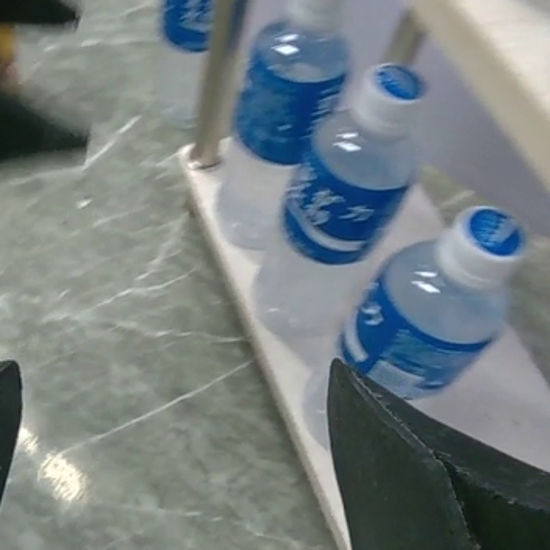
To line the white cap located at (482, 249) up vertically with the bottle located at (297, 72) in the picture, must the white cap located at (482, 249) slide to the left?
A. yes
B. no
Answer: A.
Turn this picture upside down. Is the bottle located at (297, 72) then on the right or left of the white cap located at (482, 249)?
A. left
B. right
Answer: B.
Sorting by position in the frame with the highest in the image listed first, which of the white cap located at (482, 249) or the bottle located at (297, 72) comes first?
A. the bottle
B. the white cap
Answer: A.
